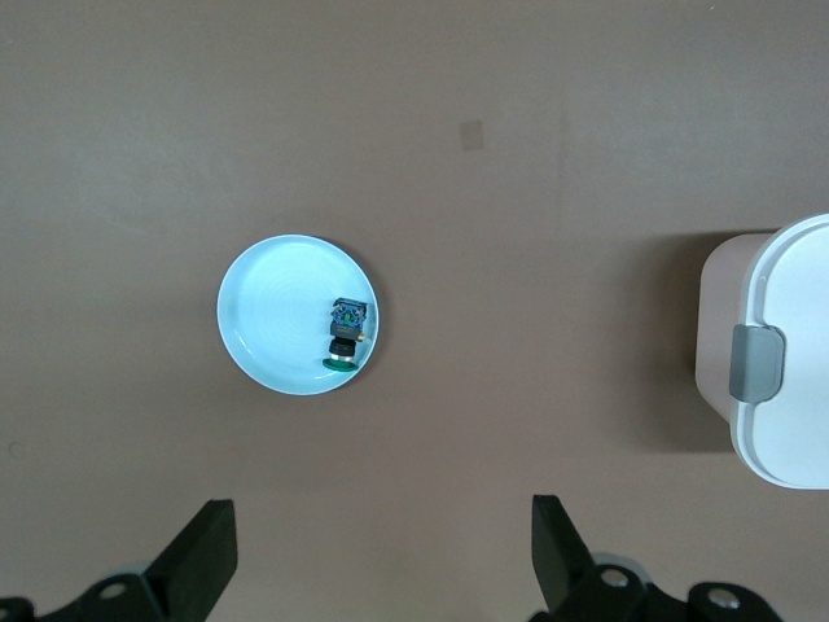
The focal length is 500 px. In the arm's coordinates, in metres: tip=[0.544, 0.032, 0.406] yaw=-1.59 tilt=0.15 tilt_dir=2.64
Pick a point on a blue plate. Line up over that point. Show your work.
Blue plate: at (280, 290)
Going straight down, the gripper lands at: (434, 291)
Error right in the image ≈ -0.176 m
Error up in the image ≈ 0.003 m
Image right, in the arm's axes = (cos(yaw), sin(yaw)) = (cos(-1.59), sin(-1.59)) = (-0.019, -1.000)
Image up, in the arm's axes = (-sin(yaw), cos(yaw)) = (1.000, -0.019)
Move = error right × image right + error up × image up = -0.176 × (-0.019, -1.000) + 0.003 × (1.000, -0.019) = (0.006, 0.176) m
Target = tip + move = (0.544, 0.032) + (0.006, 0.176) = (0.550, 0.208) m
Length of the move = √(0.006² + 0.176²) = 0.176 m
Lined up already (within 0.02 m)? 0.176 ≥ 0.02, so no
